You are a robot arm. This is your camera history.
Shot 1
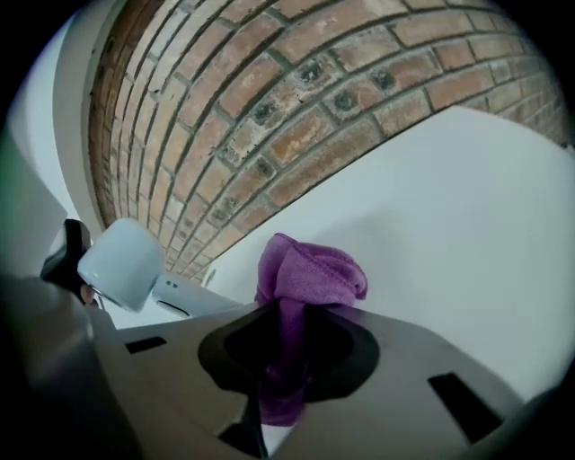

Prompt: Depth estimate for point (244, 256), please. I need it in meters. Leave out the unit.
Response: 0.309

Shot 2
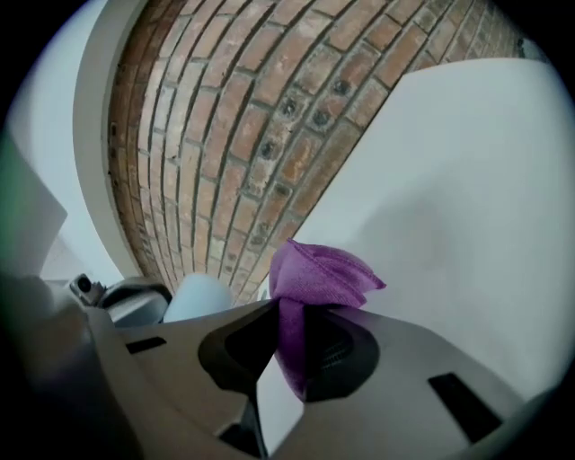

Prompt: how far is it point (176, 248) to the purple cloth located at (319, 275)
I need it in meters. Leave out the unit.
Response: 0.595

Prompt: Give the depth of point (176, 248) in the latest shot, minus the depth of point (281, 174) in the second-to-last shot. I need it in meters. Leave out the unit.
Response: 0.202

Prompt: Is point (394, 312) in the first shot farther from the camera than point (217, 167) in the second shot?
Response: no

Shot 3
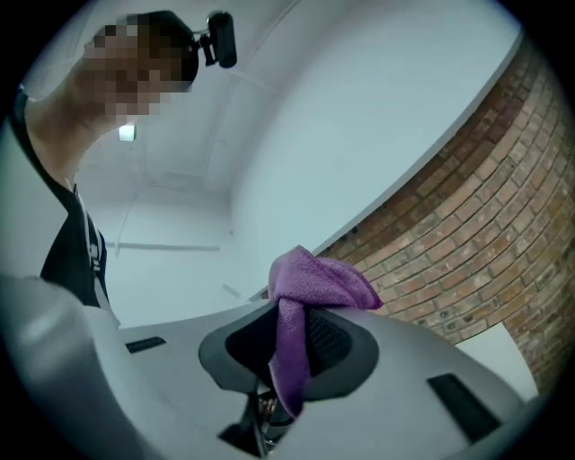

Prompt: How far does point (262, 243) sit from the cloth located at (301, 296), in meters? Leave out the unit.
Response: 1.027

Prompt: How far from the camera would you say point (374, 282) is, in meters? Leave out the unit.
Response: 0.554

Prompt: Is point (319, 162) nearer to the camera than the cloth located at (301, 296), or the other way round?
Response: cloth located at (301, 296)

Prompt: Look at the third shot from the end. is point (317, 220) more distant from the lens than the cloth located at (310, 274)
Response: yes

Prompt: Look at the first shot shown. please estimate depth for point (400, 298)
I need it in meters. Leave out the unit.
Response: 0.080

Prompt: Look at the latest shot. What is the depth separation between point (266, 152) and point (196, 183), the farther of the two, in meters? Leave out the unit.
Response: 0.633

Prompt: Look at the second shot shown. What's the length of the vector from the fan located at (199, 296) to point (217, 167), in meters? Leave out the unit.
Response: 0.288

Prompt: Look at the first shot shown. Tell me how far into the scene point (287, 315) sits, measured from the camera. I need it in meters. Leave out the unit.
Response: 0.095

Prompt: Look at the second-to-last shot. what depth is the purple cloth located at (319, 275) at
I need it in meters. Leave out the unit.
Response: 0.090

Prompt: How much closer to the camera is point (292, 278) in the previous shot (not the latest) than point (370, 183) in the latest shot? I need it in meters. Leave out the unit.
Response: 0.363

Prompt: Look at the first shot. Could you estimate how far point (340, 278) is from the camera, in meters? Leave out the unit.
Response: 0.097

